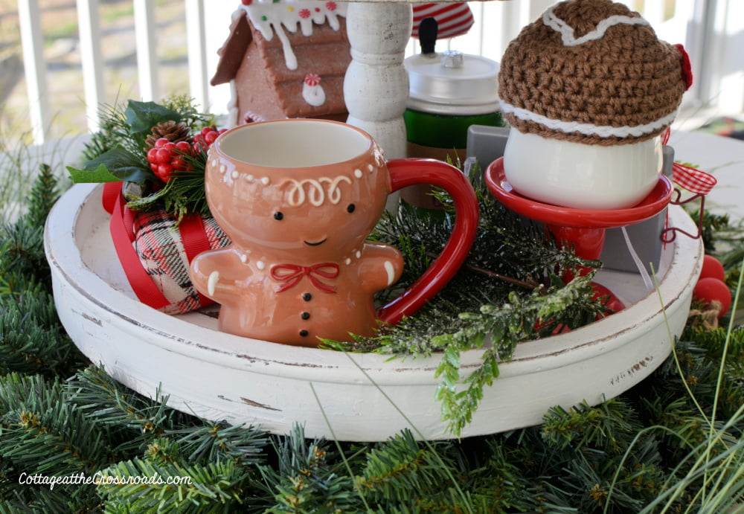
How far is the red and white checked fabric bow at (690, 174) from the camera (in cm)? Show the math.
Edge pixels: (660, 137), (710, 191)
Physical span ≈ 6.1 cm
Apparent span = √((710 − 660)² + (191 − 137)²) = 74 px
Focal length ≈ 760 px
Depth = focal length × physical span ÷ apparent span = 760 × 6.1 ÷ 74 = 62.6 cm
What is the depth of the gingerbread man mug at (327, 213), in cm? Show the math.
Edge pixels: (191, 261), (463, 261)
Physical span ≈ 17.5 cm
Apparent span = 463 − 191 = 272 px
Depth = focal length × physical span ÷ apparent span = 760 × 17.5 ÷ 272 = 48.9 cm
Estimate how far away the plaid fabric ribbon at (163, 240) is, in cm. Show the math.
Edge pixels: (106, 183), (211, 305)
Physical span ≈ 12.2 cm
Apparent span = √((211 − 106)² + (305 − 183)²) = 161 px
Depth = focal length × physical span ÷ apparent span = 760 × 12.2 ÷ 161 = 57.6 cm
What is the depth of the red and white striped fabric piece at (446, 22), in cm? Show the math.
Edge pixels: (412, 22), (474, 20)
Physical span ≈ 6.6 cm
Apparent span = √((474 − 412)² + (22 − 20)²) = 62 px
Depth = focal length × physical span ÷ apparent span = 760 × 6.6 ÷ 62 = 80.9 cm
